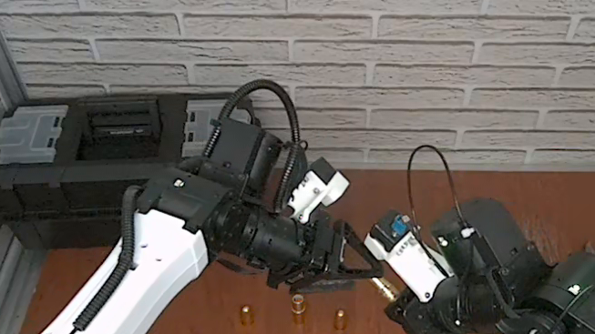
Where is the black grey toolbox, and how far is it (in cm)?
(87, 155), 102.8 cm
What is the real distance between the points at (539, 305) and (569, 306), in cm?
2.2
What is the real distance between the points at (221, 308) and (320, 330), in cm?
16.0
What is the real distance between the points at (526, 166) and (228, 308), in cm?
64.1
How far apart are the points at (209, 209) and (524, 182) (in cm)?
80.7
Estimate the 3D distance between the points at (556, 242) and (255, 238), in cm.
65.7
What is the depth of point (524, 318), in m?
0.522
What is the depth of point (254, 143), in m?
0.637
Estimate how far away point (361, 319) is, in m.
1.025
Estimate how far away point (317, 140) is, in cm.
122.7
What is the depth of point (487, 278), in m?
0.563
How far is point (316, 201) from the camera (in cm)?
71.4
